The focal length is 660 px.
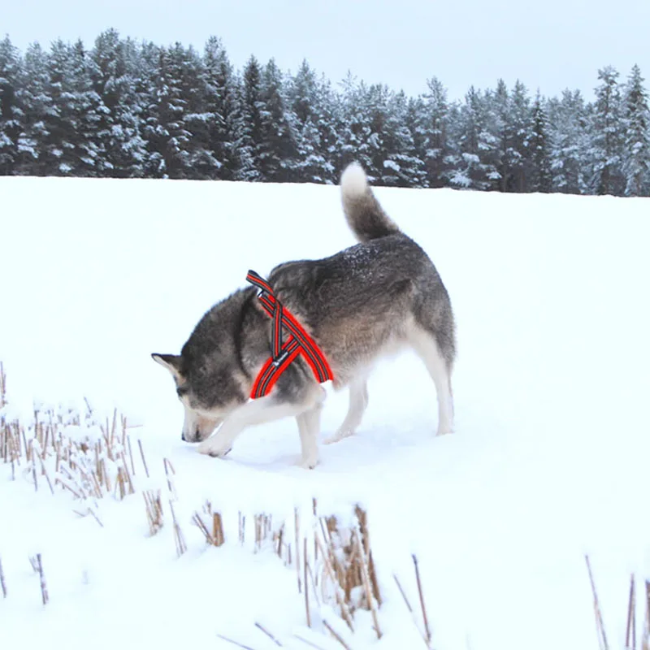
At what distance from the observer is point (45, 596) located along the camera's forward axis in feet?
6.09

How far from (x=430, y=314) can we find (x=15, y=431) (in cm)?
267

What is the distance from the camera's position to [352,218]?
4.99 m

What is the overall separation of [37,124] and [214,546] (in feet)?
130

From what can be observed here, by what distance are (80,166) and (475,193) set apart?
30.8 metres

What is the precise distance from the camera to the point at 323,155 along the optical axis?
152ft

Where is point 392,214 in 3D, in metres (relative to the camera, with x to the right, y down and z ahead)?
(1.17, -1.94, 11.60)

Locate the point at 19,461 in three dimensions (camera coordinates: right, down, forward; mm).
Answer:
(-1489, 663, 3234)

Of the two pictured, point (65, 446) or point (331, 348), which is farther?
point (331, 348)

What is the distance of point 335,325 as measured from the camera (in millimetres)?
4145

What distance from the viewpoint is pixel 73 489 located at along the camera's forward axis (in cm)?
276

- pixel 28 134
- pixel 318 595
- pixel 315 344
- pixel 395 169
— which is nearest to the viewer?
pixel 318 595

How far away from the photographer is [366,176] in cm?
490

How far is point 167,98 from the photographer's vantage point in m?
40.0

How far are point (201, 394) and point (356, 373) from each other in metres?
0.99

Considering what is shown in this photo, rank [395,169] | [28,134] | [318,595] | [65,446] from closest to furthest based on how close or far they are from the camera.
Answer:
1. [318,595]
2. [65,446]
3. [28,134]
4. [395,169]

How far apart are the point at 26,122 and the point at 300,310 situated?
132 feet

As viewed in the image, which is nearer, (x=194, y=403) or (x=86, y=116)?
(x=194, y=403)

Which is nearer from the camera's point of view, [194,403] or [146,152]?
[194,403]

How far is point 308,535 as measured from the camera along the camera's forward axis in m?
2.22

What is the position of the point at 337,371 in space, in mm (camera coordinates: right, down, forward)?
(79, 294, 4184)

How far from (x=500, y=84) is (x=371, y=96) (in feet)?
53.7

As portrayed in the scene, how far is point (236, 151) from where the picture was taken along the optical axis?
41.6m
